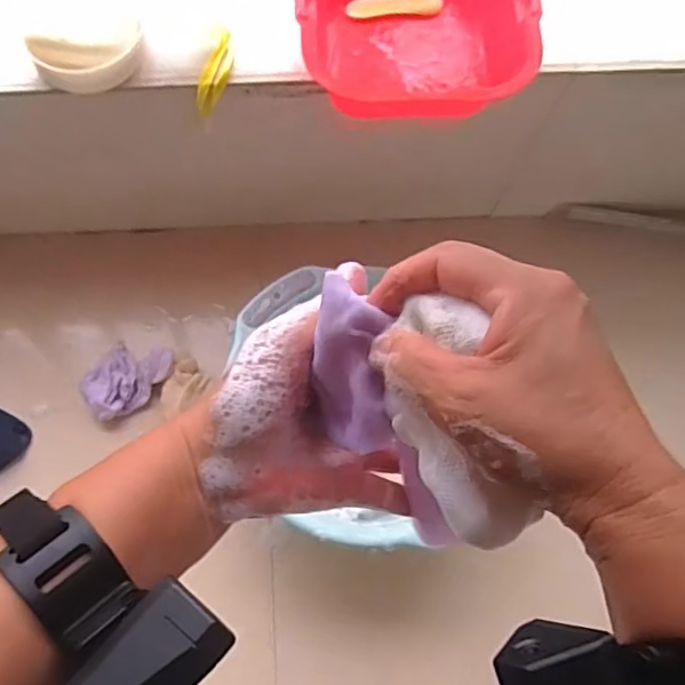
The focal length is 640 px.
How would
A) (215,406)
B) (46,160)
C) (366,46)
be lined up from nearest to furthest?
(215,406), (366,46), (46,160)

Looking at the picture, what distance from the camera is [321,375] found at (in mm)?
289

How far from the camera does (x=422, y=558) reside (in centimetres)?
62.6

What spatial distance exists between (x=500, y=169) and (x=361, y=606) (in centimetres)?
48.8

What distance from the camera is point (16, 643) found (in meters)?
0.21

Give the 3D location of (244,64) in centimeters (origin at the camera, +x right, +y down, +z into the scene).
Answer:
(-9.3, -25.0, 61.5)

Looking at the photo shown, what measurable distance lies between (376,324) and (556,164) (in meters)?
0.53

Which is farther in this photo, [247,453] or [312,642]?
[312,642]

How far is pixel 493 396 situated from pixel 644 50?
51.5cm

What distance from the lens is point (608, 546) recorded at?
211 mm

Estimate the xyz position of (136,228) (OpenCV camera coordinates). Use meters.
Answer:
(-0.259, -0.141, 0.800)

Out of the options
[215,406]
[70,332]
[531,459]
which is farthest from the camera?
[70,332]

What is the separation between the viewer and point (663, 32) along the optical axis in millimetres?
625

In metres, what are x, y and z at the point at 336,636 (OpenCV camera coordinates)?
(-0.005, 0.296, 0.617)

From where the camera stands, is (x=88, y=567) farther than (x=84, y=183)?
No

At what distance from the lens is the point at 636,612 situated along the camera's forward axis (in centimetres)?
20.4

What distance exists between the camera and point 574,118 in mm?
675

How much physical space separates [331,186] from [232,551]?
1.491ft

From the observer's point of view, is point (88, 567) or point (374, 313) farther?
point (374, 313)

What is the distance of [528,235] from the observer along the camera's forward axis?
0.86 m

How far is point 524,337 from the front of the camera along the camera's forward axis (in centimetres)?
23.0

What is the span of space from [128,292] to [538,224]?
0.55m

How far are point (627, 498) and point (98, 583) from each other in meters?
0.19
